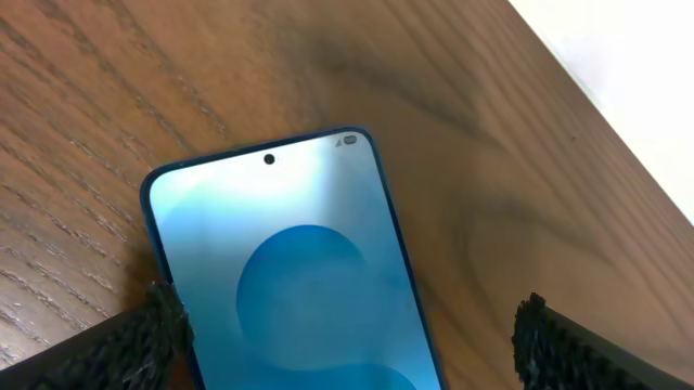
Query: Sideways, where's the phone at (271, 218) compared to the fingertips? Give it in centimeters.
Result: left 2.3 cm
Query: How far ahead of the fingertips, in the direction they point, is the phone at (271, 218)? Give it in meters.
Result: approximately 0.024 m
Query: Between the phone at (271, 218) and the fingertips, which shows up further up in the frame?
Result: the phone at (271, 218)
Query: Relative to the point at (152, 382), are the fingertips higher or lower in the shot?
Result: higher
